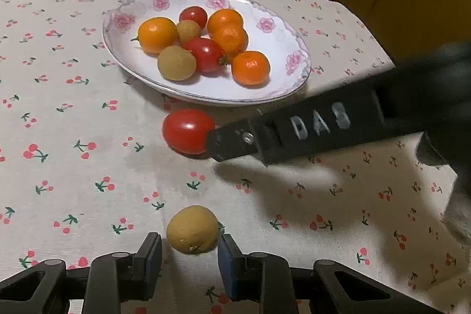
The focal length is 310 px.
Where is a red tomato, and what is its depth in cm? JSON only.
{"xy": [187, 128], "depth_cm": 20.1}
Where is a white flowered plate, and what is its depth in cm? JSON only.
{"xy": [272, 37], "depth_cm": 29.5}
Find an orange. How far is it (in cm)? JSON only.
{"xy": [251, 68], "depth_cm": 24.5}
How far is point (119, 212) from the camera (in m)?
0.189
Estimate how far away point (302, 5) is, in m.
0.390
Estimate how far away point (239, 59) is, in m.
0.248
